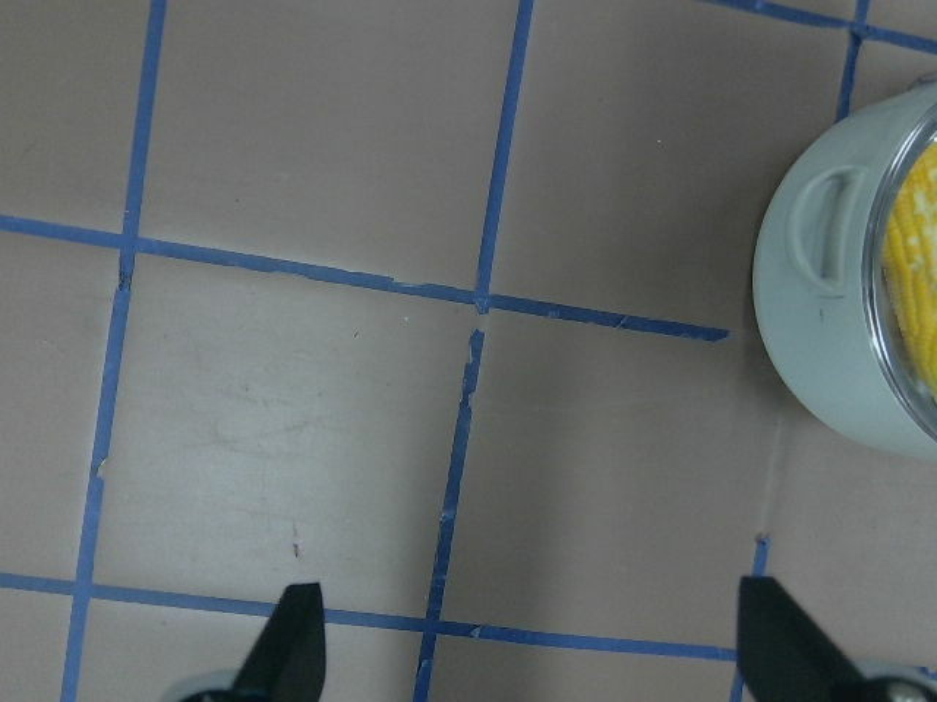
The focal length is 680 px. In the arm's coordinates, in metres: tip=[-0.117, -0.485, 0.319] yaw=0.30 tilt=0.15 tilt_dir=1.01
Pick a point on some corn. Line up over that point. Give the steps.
Corn: pixel (909, 256)
Going straight down, the gripper lands at: (442, 429)
Gap right in the image ≈ 0.286 m
Gap up in the image ≈ 0.108 m
Image right, in the arm's axes = (cos(yaw), sin(yaw)) = (cos(0.30), sin(0.30)) = (0.955, 0.296)
Image up, in the arm's axes = (-sin(yaw), cos(yaw)) = (-0.296, 0.955)
Move = gap right · image right + gap up · image up = 0.286 · (0.955, 0.296) + 0.108 · (-0.296, 0.955) = (0.241, 0.188) m
Target = tip + move = (-0.117, -0.485) + (0.241, 0.188) = (0.124, -0.297) m
Length of the move = √(0.241² + 0.188²) = 0.306 m
Already lined up (within 0.02 m)? 0.306 ≥ 0.02, so no
